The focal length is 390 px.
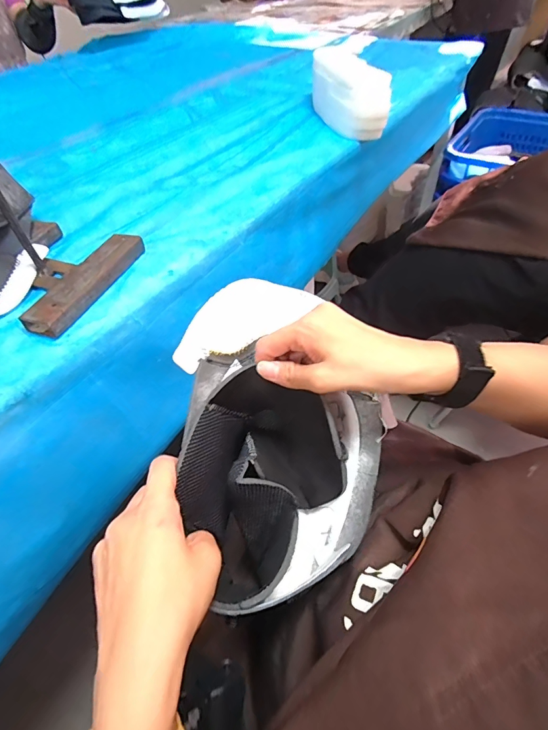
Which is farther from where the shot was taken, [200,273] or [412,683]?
[200,273]

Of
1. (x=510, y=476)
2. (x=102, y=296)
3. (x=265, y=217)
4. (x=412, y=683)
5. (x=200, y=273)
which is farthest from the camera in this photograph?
(x=265, y=217)

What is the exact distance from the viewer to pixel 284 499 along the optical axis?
32.4cm

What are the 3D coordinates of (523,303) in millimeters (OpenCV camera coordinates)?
(481, -118, 758)

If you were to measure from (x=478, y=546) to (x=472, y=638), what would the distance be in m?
0.04

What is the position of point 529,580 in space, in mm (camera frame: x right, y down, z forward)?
(113, 96, 175)

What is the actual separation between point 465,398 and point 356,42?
4.676 ft

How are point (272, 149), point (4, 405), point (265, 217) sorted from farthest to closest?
1. point (272, 149)
2. point (265, 217)
3. point (4, 405)

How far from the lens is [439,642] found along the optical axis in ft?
0.57

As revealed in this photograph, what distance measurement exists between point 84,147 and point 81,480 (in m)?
0.64

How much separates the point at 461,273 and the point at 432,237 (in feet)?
0.44

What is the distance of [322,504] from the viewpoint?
0.35 metres

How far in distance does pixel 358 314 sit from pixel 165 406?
780 mm

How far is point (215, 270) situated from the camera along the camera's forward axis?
492mm

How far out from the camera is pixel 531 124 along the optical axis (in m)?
1.42

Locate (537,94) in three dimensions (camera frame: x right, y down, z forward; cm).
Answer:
(98.2, -100.9, 146.3)

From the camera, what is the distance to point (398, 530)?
28.8 centimetres

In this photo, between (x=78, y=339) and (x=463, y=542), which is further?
(x=78, y=339)

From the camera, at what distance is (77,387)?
1.248 ft

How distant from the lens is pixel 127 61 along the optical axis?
1.22 meters

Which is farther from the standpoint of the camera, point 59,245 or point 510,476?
point 59,245

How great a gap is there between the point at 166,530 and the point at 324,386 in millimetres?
147

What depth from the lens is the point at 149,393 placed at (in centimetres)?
44.4
